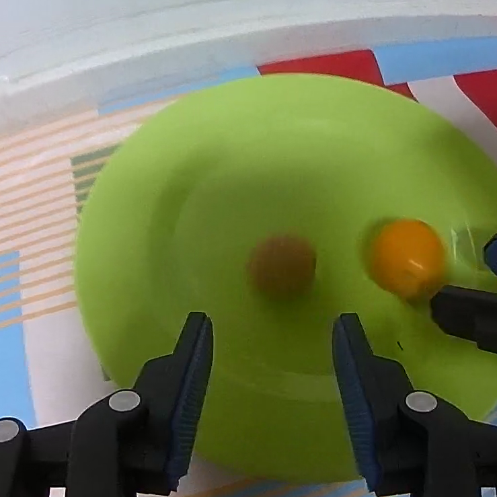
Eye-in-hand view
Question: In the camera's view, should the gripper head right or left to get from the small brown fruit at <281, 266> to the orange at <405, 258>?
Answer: right

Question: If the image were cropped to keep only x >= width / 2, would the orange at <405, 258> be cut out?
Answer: no

